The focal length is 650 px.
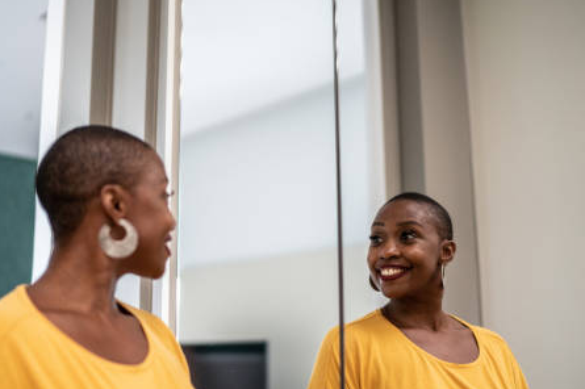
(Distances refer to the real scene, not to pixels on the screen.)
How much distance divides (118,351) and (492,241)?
0.76m

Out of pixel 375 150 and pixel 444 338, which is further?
pixel 375 150

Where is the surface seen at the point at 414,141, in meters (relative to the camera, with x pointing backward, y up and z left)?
(-1.21, 0.10, -0.22)

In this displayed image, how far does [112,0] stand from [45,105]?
0.22 metres

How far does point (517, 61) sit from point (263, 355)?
80cm

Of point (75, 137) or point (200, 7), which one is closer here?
point (75, 137)

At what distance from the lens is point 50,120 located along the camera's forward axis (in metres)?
1.03

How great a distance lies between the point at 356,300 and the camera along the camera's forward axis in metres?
0.98

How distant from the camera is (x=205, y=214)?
3.34ft

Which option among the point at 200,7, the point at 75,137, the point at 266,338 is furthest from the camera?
the point at 200,7

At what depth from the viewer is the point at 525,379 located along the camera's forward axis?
3.62ft

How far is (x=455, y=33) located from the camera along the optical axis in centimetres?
133

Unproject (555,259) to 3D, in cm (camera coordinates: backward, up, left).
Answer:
(-126, -12, -49)

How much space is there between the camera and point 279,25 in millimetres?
1139

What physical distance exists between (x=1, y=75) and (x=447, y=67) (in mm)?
1638

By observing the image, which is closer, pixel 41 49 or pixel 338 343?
pixel 338 343

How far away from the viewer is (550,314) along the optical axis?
48.4 inches

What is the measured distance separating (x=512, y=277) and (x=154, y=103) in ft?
2.34

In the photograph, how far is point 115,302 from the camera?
28.1 inches

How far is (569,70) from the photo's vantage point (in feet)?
4.50

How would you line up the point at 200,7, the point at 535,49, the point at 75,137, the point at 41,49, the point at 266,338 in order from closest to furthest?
the point at 75,137, the point at 266,338, the point at 200,7, the point at 535,49, the point at 41,49

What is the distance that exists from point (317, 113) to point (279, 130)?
83 millimetres

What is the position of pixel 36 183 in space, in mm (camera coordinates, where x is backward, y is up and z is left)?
(-673, 12, 271)
